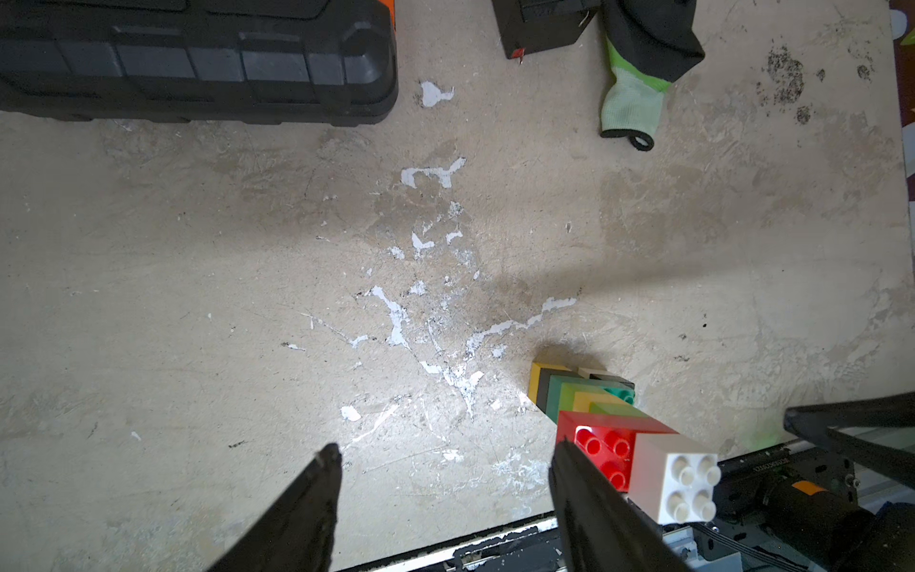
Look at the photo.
In the photo, the white lego brick at (x=675, y=477) is found to the right of the gripper.
The approach-axis offset between the TCP and the white lego brick at (x=675, y=477) is 3.3 cm.
To face the white lego brick at (x=675, y=477) head-on, the arm should shift in its camera frame down.
